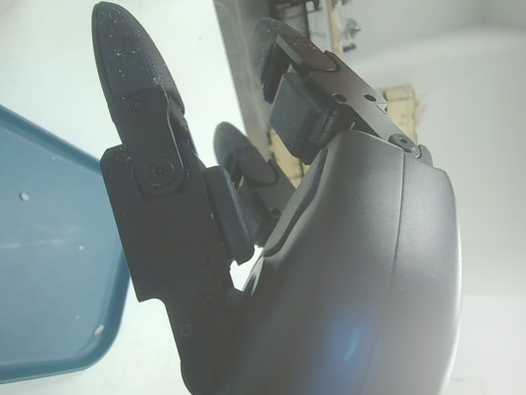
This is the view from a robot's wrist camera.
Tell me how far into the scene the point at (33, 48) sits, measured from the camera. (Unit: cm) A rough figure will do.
21 cm
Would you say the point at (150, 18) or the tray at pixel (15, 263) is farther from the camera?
The point at (150, 18)
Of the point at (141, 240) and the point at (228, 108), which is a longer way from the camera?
The point at (228, 108)
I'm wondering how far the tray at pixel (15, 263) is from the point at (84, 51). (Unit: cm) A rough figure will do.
18 cm
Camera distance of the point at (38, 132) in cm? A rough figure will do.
20 cm
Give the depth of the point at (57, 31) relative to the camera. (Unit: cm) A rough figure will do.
23 cm
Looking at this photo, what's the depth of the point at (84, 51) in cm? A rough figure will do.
25 cm
